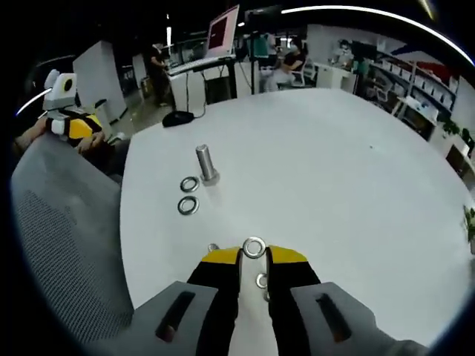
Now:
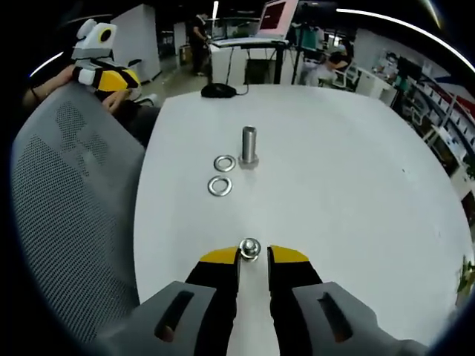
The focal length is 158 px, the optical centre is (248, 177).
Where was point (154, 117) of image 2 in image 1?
[124, 155]
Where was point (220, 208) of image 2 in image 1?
[191, 224]
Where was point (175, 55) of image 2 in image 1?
[138, 89]
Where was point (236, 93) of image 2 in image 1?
[194, 117]
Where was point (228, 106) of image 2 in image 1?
[189, 130]
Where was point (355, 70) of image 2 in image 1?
[312, 66]
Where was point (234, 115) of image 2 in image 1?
[194, 138]
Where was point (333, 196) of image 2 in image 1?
[299, 190]
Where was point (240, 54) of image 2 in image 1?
[195, 77]
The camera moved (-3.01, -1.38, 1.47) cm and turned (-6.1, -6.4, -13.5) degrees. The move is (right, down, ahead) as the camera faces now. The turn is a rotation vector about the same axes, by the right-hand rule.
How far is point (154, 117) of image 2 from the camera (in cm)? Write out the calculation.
Same point in image 1: (124, 155)
Lens distortion: too large to triangulate
Depth by eye ≈ 60.1 cm
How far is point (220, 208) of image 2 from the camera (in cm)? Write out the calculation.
Same point in image 1: (191, 224)
Lens distortion: too large to triangulate
Depth by eye ≈ 20.6 cm
